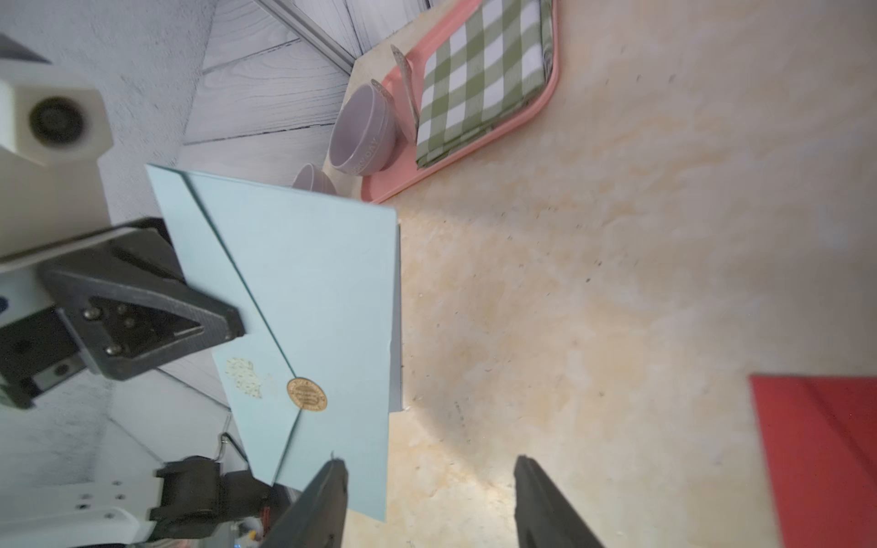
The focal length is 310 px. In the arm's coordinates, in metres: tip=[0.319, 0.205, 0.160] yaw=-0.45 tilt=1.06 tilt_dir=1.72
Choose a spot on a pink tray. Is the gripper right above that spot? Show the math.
Pink tray: pixel (522, 118)
Going straight down, the gripper lands at: (600, 438)
Offset right in the image ≈ -0.020 m
Offset up in the image ≈ 0.248 m
Image right, in the arm's axes = (cos(yaw), sin(yaw)) = (cos(-0.45), sin(-0.45)) = (0.900, -0.435)
Image up, in the arm's axes = (-sin(yaw), cos(yaw)) = (0.435, 0.900)
Move = offset right · image right + offset up · image up = -0.020 · (0.900, -0.435) + 0.248 · (0.435, 0.900) = (0.090, 0.232) m
Target = tip + move = (0.319, 0.205) + (0.090, 0.232) = (0.409, 0.437) m
Distance to move = √(0.090² + 0.232²) = 0.249 m
Lined up (within 0.02 m)? 0.249 ≥ 0.02, so no
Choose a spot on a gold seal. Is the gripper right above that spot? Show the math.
Gold seal: pixel (307, 394)
Going straight down, the gripper lands at: (600, 438)
Offset right in the image ≈ -0.096 m
Offset up in the image ≈ 0.021 m
Image right, in the arm's axes = (cos(yaw), sin(yaw)) = (cos(-0.45), sin(-0.45)) = (0.900, -0.435)
Image up, in the arm's axes = (-sin(yaw), cos(yaw)) = (0.435, 0.900)
Move = offset right · image right + offset up · image up = -0.096 · (0.900, -0.435) + 0.021 · (0.435, 0.900) = (-0.077, 0.061) m
Target = tip + move = (0.319, 0.205) + (-0.077, 0.061) = (0.242, 0.266) m
Distance to move = √((-0.077)² + 0.061²) = 0.098 m
Lined up (within 0.02 m)? 0.098 ≥ 0.02, so no
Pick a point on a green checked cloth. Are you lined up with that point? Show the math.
Green checked cloth: pixel (479, 76)
Going straight down, the gripper lands at: (600, 438)
Offset right in the image ≈ -0.061 m
Offset up in the image ≈ 0.330 m
Image right, in the arm's axes = (cos(yaw), sin(yaw)) = (cos(-0.45), sin(-0.45)) = (0.900, -0.435)
Image up, in the arm's axes = (-sin(yaw), cos(yaw)) = (0.435, 0.900)
Move = offset right · image right + offset up · image up = -0.061 · (0.900, -0.435) + 0.330 · (0.435, 0.900) = (0.089, 0.324) m
Target = tip + move = (0.319, 0.205) + (0.089, 0.324) = (0.408, 0.529) m
Distance to move = √(0.089² + 0.324²) = 0.336 m
Lined up (within 0.02 m)? 0.336 ≥ 0.02, so no
